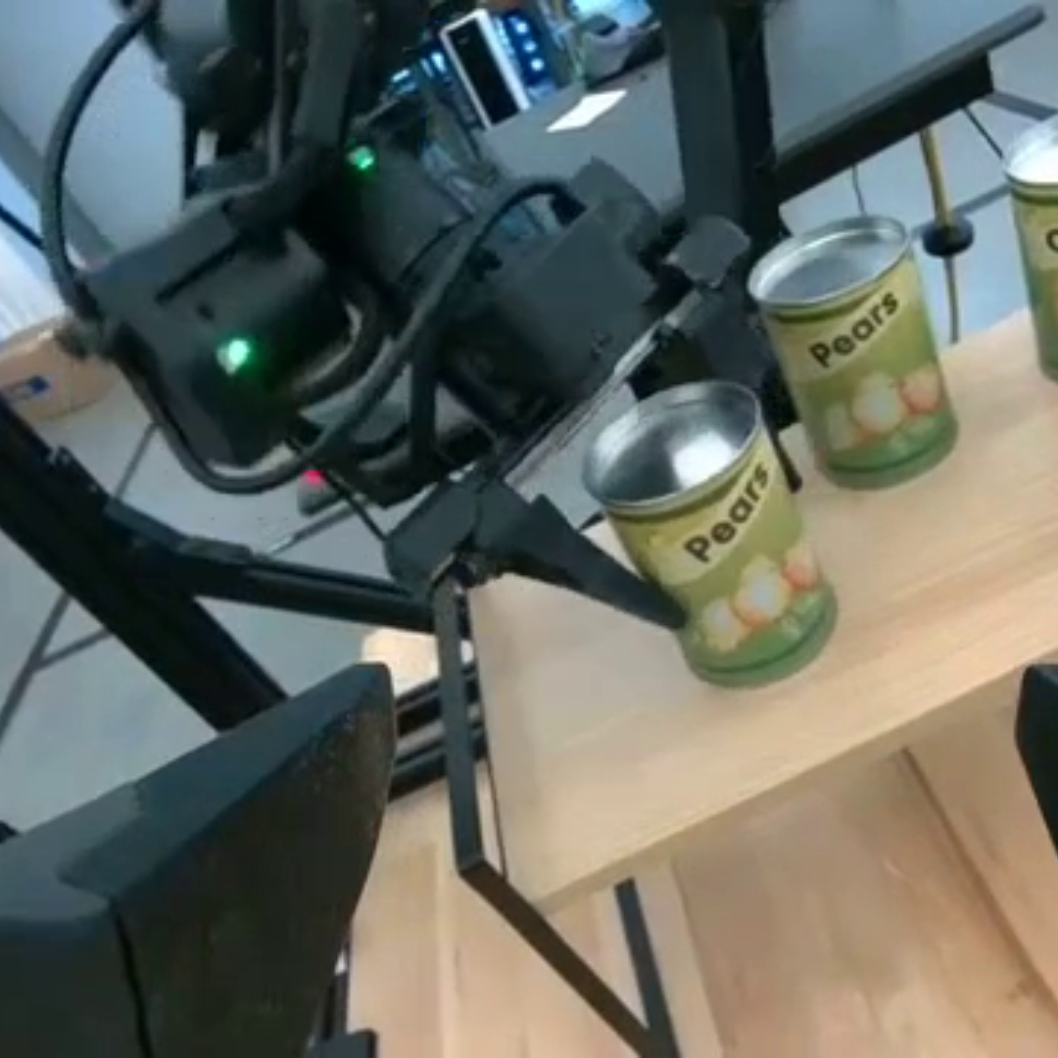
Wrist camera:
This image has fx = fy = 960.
Q: how long is the green-labelled can located at (836, 289)
I need it in centimetres. Format: JSON
A: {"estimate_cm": 11.2}
Q: will need to grip the green-labelled can located at (836, 289), how wide is it
I need it in centimetres. Format: JSON
A: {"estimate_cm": 6.1}
Q: i need the depth for the shelf board
I need it in centimetres. Format: JSON
A: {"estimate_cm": 36.7}
Q: What's the camera depth reading for the green-labelled can located at (836, 289)? I need it in centimetres. Format: JSON
A: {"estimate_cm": 38.9}
